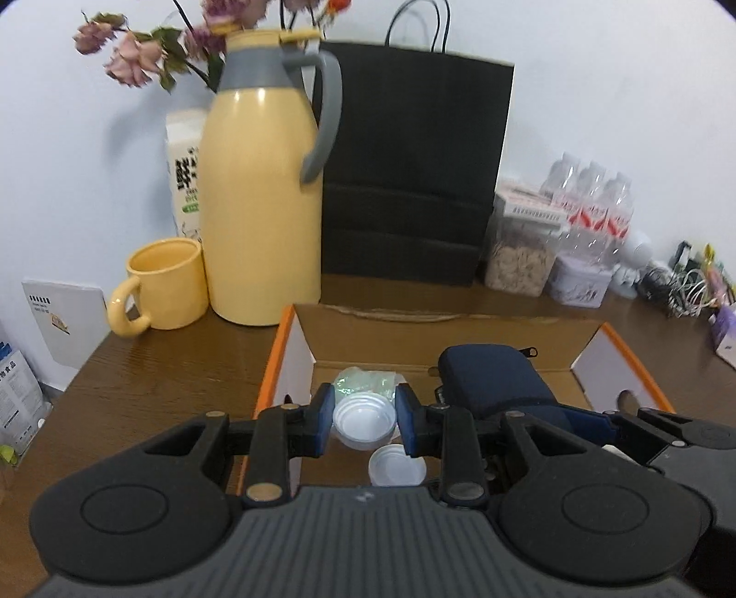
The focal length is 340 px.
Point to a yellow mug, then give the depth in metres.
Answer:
[161,285], 0.320 metres

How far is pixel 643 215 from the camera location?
519mm

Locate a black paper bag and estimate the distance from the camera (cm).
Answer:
[409,160], 41.6 cm

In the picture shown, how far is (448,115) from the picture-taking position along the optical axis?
37.7 centimetres

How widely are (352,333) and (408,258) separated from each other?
0.684 ft

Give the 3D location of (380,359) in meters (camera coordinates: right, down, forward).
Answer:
(0.013, 0.050, 0.327)

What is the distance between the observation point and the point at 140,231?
588 millimetres

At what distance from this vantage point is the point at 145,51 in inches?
9.34

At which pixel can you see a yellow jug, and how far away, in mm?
[260, 193], 297 mm

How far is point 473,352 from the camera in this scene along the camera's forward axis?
21.7 cm

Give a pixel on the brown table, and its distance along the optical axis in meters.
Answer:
(152, 367), 0.299 meters

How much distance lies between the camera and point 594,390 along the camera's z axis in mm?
300

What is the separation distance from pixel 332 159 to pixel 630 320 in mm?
547

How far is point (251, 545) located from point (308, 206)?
1.053ft

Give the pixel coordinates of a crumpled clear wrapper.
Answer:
[365, 379]

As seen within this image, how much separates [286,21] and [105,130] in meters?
0.449

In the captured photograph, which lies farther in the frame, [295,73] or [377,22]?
[377,22]

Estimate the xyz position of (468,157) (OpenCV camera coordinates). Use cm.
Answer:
(13.2, -19.4, 40.1)

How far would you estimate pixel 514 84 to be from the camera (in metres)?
0.430

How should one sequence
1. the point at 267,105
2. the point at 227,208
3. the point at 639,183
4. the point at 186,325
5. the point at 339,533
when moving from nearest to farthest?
1. the point at 339,533
2. the point at 267,105
3. the point at 227,208
4. the point at 186,325
5. the point at 639,183

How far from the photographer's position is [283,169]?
292 mm

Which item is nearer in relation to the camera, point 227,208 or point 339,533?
point 339,533

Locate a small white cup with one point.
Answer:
(364, 419)
